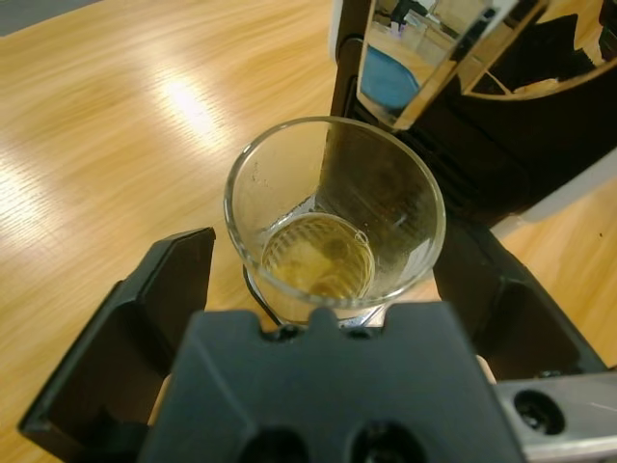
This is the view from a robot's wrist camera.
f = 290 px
Weighing point 40,143 against point 186,61 for camera distance, the nearer is point 40,143.
By my estimate, point 119,19 is 275 millimetres from the camera.
When point 338,99 and point 103,241 are compared by distance to the camera, the closer is point 338,99.
The photo places point 575,241 at a depth of 236 millimetres.
The camera is separated from point 249,79 by 263 millimetres.
